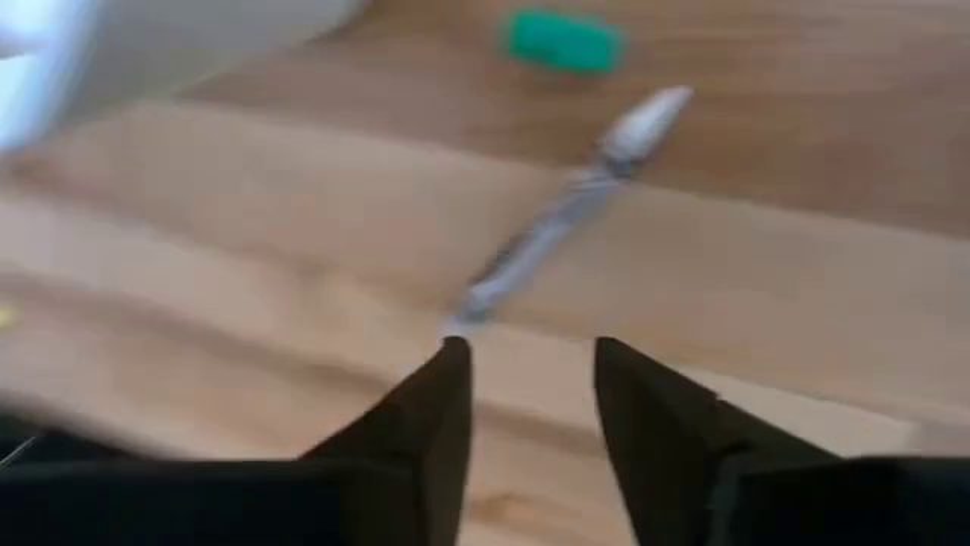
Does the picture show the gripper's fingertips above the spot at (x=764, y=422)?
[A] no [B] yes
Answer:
B
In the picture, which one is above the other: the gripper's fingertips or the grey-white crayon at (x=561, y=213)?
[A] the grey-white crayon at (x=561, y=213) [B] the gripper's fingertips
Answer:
A
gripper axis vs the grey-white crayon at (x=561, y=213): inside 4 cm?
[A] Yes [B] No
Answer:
A
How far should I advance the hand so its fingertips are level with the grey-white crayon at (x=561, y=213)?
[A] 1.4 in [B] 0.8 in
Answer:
A
